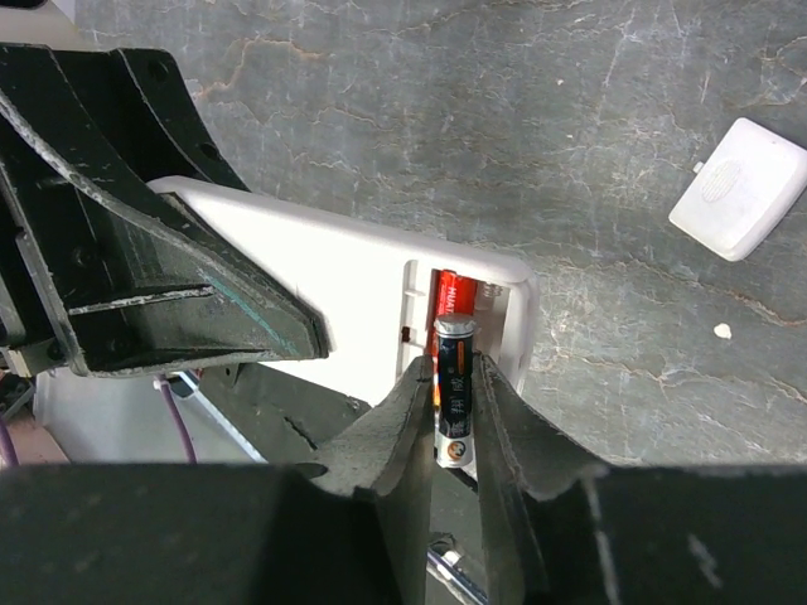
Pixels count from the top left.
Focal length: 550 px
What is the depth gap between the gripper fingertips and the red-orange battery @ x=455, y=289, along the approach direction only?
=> about 1.2 centimetres
